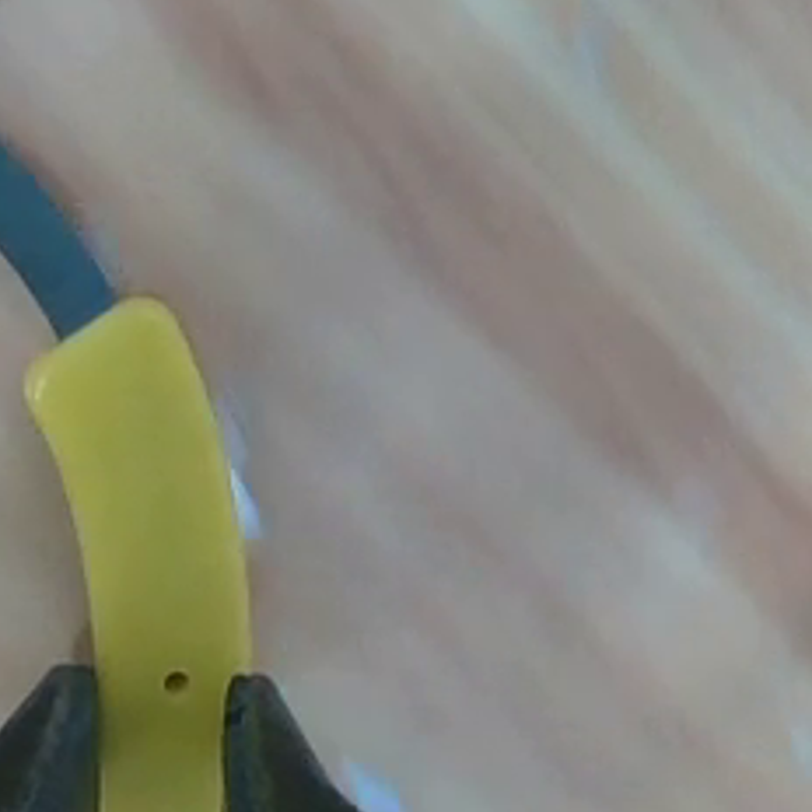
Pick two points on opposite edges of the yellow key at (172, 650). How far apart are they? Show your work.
True size: about 1.7 cm
Edges: (96, 659), (249, 642)
Size in the image = sqrt((249 - 96)^2 + (659 - 642)^2) = 154 px
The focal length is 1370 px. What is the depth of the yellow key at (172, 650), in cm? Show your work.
Distance from the camera = focal length * true size / size in the image = 1370 * 1.7 / 154 = 15.1 cm
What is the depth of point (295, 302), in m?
0.143
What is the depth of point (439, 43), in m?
0.137
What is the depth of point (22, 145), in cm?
13.5
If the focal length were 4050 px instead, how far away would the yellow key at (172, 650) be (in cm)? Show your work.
Distance from the camera = focal length * true size / size in the image = 4050 * 1.7 / 154 = 44.7 cm
